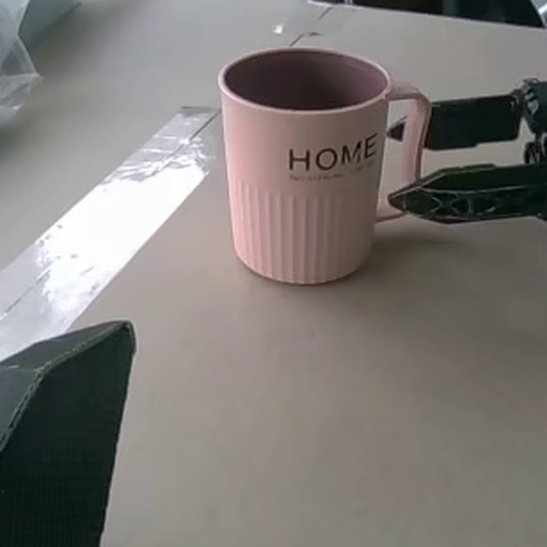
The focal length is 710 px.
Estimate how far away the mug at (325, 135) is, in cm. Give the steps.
Real size ≈ 11.6 cm
Endpoints: (325, 50), (325, 281)
Size in pixels = 281 − 50 = 231 px
Depth = focal length × real size / size in pixels = 710 × 11.6 / 231 = 35.7 cm
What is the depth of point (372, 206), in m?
0.35
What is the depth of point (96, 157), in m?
0.47
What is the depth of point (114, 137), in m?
0.49
